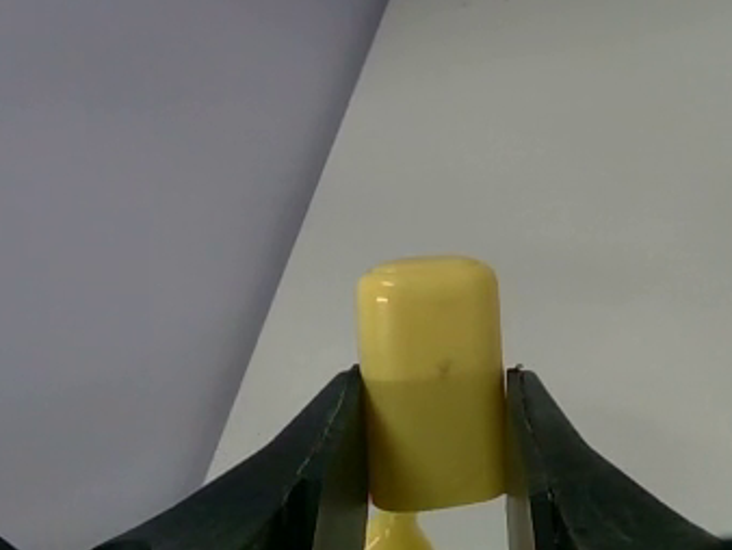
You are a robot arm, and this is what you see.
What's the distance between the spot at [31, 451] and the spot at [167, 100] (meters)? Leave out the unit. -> 0.288
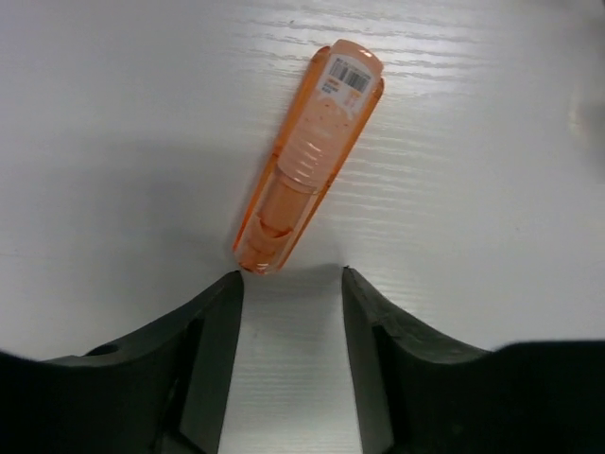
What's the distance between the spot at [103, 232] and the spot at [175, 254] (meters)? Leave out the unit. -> 0.028
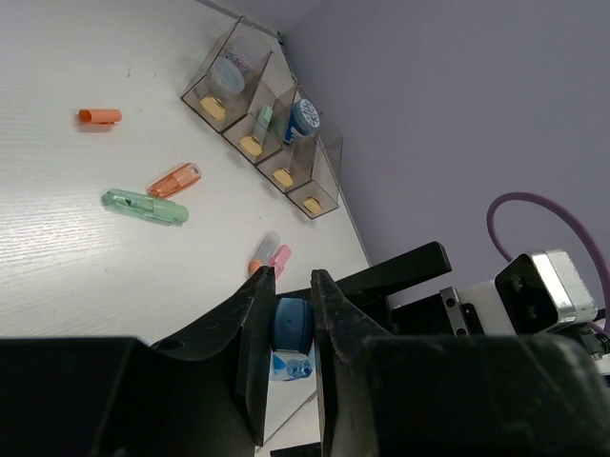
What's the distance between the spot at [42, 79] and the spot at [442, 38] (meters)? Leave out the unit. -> 0.694
